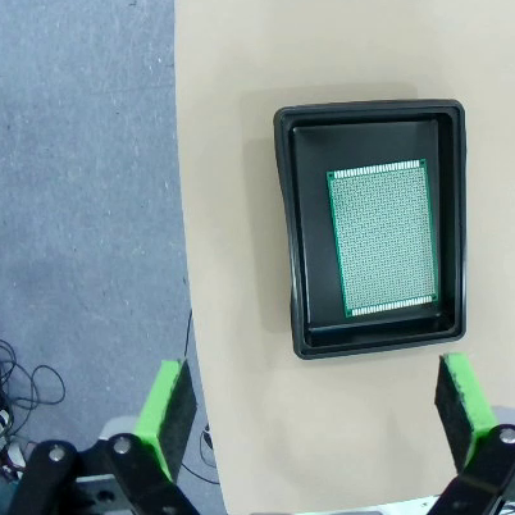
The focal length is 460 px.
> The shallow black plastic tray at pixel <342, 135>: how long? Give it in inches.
7.3 in
